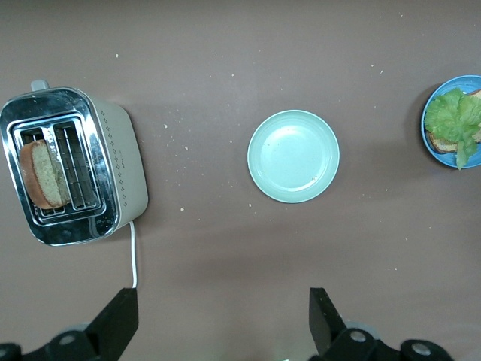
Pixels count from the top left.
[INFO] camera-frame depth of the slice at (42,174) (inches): 16.6
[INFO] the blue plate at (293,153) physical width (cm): 19.8
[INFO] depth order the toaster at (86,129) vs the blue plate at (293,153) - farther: blue plate
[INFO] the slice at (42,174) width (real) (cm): 6.0
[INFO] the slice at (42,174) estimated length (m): 0.099
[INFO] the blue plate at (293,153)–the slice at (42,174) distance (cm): 45.9
